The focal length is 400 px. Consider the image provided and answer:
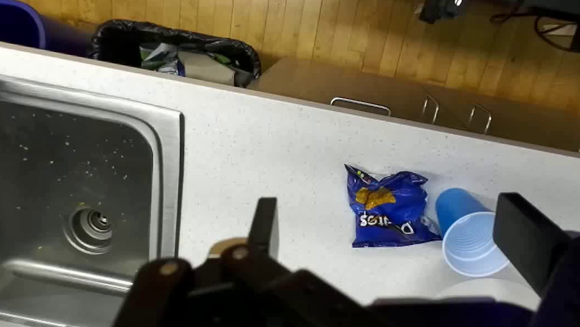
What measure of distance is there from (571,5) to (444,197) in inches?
11.13

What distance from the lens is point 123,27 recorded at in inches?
38.52

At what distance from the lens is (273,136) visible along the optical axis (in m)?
0.598

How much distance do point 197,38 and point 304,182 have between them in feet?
1.750

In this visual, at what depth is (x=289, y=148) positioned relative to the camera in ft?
1.971

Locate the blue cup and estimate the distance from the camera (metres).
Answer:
(467,237), 0.520 metres

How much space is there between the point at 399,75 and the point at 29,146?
1078mm

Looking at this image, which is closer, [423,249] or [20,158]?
[423,249]

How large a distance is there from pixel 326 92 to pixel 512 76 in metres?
0.777

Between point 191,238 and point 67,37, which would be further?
point 67,37

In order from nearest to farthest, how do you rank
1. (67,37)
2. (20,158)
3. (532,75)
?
(20,158), (67,37), (532,75)

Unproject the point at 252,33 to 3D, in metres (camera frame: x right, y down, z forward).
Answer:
(-0.126, -0.442, 1.386)

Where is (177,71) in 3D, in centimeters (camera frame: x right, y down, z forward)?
(-28.0, -22.9, 102.8)

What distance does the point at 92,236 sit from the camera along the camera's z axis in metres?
0.858

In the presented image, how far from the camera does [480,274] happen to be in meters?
0.505

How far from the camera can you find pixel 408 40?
1.327 metres

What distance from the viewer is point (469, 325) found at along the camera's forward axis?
0.084 metres

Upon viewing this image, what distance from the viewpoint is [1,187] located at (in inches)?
32.25
